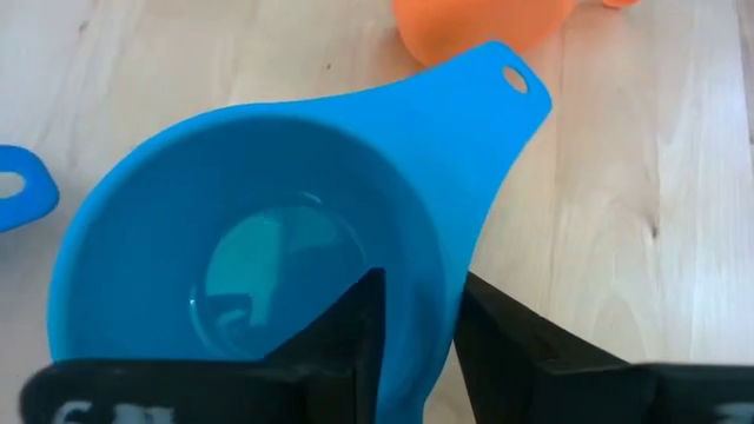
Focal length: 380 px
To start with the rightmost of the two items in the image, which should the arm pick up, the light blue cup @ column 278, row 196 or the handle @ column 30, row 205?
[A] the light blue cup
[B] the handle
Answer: [A]
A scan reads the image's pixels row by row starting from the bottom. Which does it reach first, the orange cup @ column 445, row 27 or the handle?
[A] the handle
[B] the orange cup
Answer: [A]
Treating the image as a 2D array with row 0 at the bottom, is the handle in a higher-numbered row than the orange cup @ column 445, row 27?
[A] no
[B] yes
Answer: [A]
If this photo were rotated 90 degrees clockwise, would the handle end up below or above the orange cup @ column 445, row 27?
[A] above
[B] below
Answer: [A]
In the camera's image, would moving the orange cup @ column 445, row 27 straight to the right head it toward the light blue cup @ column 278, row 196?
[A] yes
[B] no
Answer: [B]
